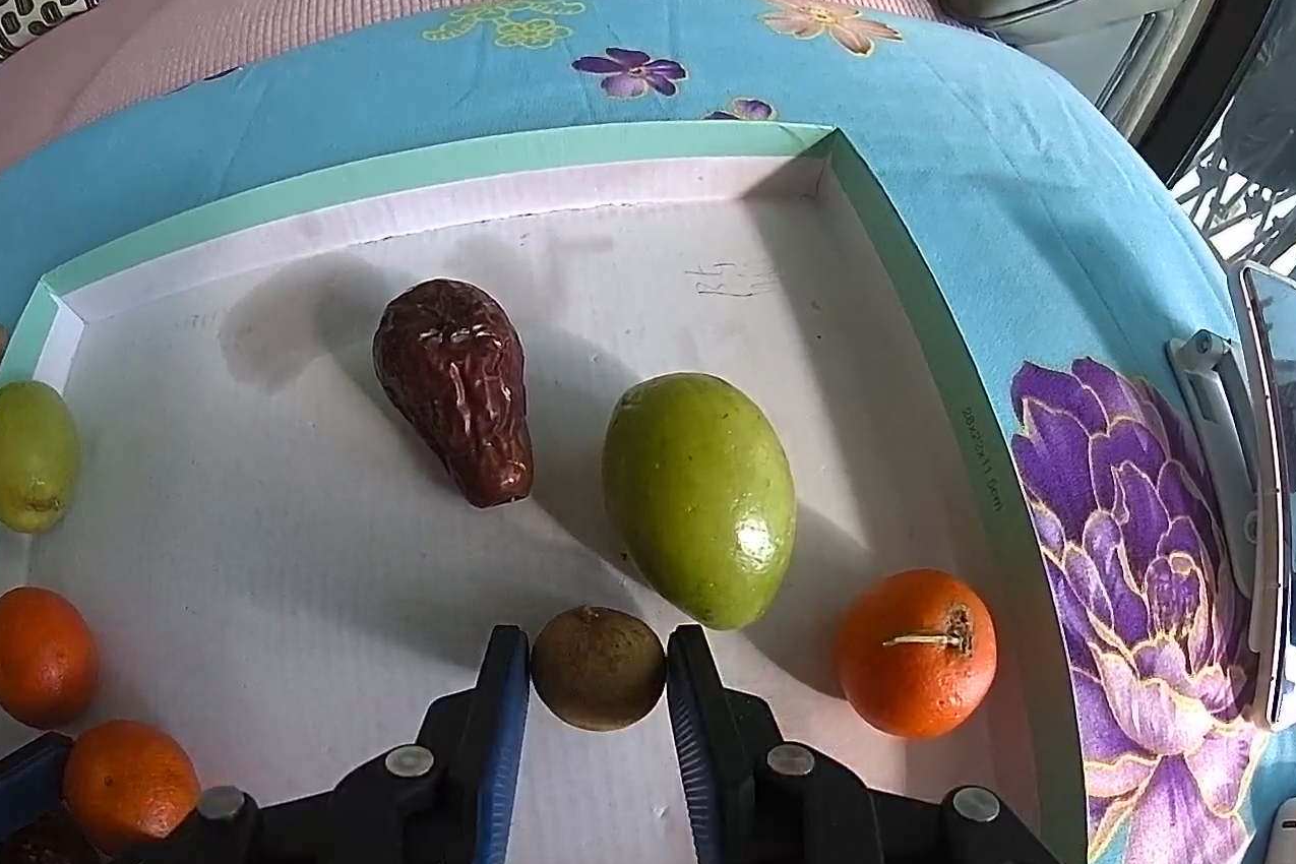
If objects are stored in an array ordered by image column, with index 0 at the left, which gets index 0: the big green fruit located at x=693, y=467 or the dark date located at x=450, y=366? The dark date.
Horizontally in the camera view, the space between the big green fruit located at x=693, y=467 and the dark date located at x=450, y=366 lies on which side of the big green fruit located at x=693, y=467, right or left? Left.
